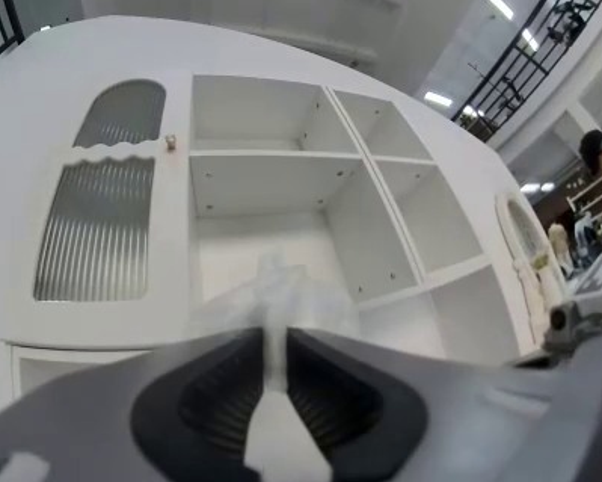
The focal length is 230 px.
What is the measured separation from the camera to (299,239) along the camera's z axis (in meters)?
0.66

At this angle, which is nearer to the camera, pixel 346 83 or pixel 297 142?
pixel 297 142

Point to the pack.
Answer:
[273, 290]

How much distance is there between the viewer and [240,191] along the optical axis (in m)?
0.52

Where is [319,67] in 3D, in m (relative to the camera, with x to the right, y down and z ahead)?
(0.154, -1.135, 1.259)

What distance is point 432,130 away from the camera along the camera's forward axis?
133.4 cm

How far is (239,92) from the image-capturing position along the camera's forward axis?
57.2 cm

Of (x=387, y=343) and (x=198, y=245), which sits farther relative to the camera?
(x=387, y=343)

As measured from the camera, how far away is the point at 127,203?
0.948 feet

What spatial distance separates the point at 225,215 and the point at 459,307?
74.2 centimetres

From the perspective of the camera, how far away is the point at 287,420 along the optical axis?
0.46m

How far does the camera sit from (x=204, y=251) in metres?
0.55

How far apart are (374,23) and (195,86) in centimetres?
544.5

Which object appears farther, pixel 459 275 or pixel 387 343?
pixel 387 343

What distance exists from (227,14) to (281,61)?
3.25 meters

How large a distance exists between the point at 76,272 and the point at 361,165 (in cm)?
59.6

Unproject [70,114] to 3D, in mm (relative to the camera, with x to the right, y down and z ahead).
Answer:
(-503, -271, 299)

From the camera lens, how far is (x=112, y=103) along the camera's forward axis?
13.67 inches
